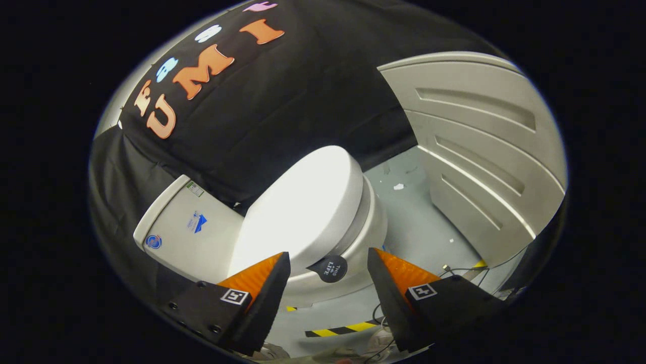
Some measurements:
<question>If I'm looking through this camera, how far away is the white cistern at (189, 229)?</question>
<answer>~14.9 inches</answer>
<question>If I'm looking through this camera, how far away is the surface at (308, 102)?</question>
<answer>~30.7 inches</answer>
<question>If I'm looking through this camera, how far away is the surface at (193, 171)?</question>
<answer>~39.8 inches</answer>
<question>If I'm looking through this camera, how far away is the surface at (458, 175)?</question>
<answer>~11.2 inches</answer>
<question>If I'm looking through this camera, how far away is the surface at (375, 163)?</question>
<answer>~42.7 inches</answer>
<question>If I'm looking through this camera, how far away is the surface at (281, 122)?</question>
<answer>~33.5 inches</answer>
